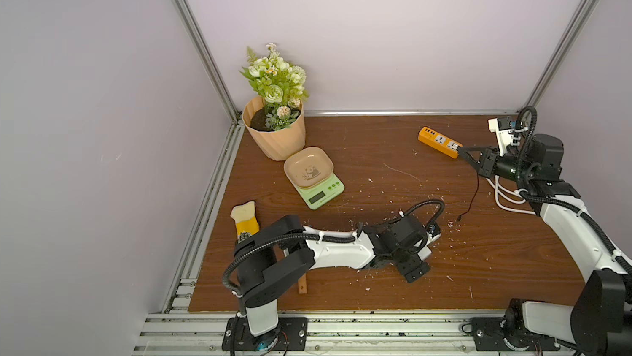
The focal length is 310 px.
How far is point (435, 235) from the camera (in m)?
0.773
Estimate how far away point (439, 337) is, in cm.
75.8
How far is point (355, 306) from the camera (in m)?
0.795
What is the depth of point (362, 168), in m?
1.076
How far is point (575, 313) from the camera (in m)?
0.460
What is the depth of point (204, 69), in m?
1.064
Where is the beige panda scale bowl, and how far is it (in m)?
(308, 166), 1.029 m
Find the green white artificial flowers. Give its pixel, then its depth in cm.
(281, 85), 94.0 cm
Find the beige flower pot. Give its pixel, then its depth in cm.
(289, 143), 99.2 cm
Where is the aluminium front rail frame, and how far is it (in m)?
(330, 333), 0.766 m
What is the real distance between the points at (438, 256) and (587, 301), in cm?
46.0
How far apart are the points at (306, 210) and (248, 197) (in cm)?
20.7
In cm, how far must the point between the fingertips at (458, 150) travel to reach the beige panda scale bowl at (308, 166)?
49.5
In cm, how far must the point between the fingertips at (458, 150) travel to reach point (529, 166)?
18.6
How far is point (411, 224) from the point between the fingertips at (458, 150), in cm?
24.3
